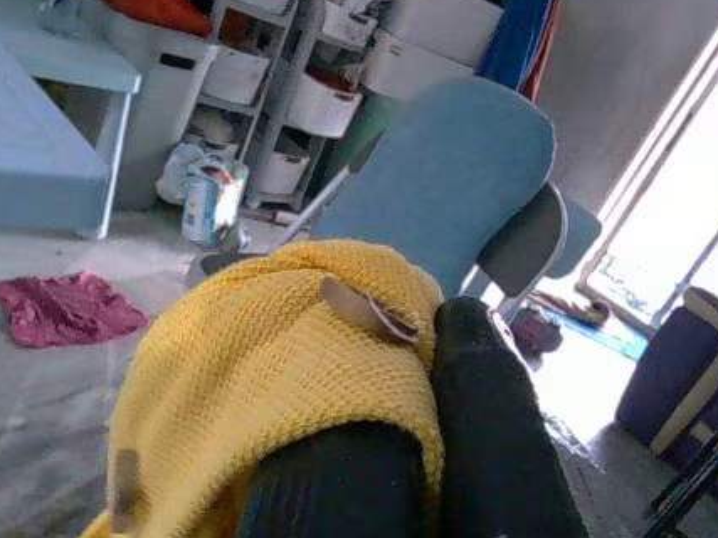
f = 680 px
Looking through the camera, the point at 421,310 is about 85mm away.
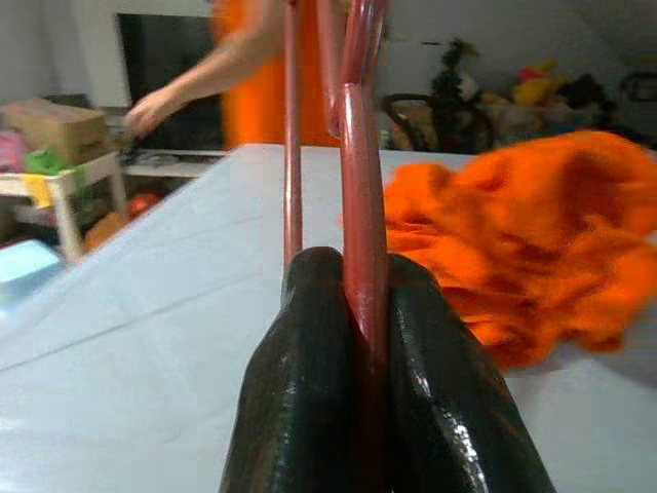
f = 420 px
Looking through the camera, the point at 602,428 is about 237mm away.
